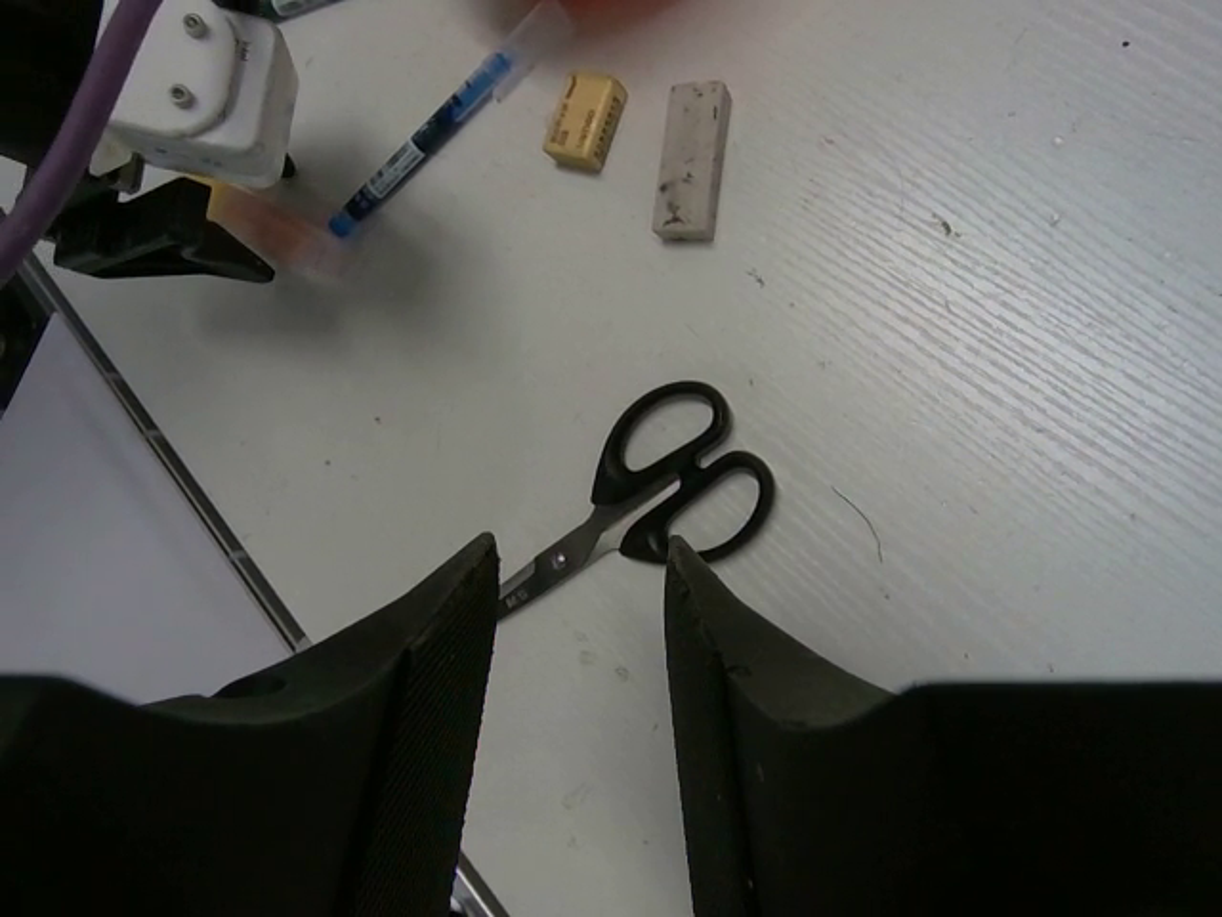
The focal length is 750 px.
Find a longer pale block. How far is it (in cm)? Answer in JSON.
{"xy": [694, 134], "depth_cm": 26.5}
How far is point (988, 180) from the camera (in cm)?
23.2
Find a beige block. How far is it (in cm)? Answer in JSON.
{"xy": [589, 119], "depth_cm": 28.3}
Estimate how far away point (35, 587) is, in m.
0.442
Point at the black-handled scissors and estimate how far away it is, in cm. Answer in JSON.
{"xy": [650, 488], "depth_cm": 27.0}
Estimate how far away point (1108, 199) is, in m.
0.217
